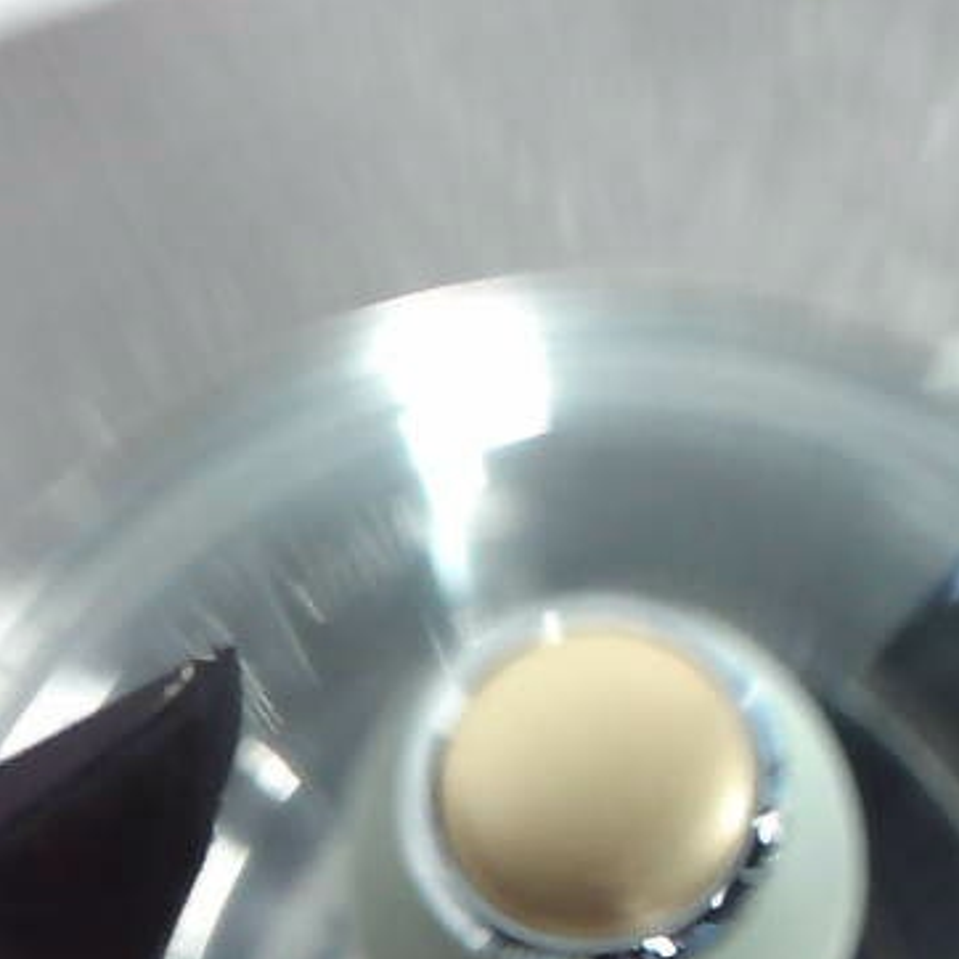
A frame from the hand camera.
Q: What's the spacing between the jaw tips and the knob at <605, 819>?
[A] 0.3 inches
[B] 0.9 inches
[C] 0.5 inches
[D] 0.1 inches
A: [B] 0.9 inches
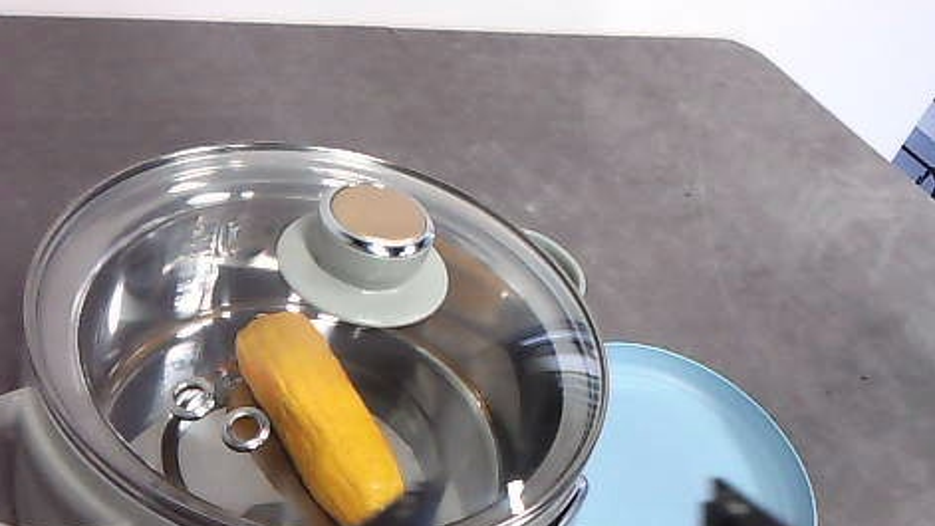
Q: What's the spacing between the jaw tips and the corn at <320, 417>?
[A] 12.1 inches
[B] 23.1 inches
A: [A] 12.1 inches
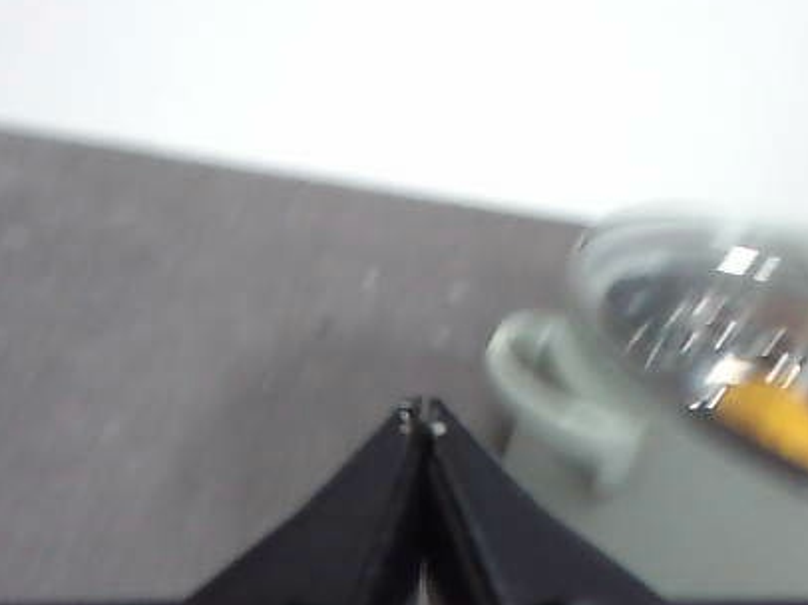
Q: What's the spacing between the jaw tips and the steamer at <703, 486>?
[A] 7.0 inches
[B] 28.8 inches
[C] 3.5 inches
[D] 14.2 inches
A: [A] 7.0 inches
